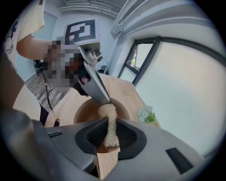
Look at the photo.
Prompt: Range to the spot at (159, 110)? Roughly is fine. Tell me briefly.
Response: The spot at (159, 110) appears at a camera distance of 0.60 m.

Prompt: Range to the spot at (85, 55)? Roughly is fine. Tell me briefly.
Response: The spot at (85, 55) appears at a camera distance of 0.08 m.

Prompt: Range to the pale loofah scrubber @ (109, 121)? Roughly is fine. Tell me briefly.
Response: The pale loofah scrubber @ (109, 121) appears at a camera distance of 0.10 m.

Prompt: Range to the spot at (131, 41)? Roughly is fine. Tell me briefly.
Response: The spot at (131, 41) appears at a camera distance of 1.24 m.

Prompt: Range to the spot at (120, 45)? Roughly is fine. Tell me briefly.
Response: The spot at (120, 45) appears at a camera distance of 1.55 m.

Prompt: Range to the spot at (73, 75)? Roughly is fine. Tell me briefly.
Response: The spot at (73, 75) appears at a camera distance of 0.08 m.

